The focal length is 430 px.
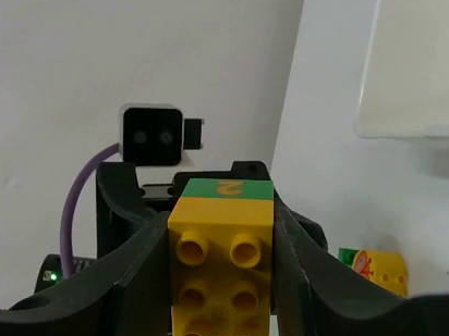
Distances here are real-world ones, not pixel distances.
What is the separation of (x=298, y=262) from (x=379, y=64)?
0.885 feet

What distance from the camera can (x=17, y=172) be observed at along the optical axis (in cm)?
74.2

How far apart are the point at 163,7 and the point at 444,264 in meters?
0.640

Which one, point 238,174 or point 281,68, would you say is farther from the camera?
point 281,68

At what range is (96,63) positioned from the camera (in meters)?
0.758

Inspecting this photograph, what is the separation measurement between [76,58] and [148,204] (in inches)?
22.87

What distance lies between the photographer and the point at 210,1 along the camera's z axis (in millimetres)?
794

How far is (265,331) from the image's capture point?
5.33 inches

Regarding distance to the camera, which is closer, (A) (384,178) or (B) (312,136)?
(A) (384,178)

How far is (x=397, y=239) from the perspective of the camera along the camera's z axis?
396 millimetres

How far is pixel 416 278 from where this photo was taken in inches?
14.32

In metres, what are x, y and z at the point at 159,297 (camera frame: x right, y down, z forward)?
(-0.017, 0.033, 0.112)

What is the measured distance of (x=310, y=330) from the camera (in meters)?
0.067

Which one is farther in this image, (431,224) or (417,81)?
(431,224)

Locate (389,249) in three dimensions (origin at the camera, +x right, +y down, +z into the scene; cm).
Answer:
(15.8, 7.8, 40.6)

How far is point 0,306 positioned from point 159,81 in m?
0.484

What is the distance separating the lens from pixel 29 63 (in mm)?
734
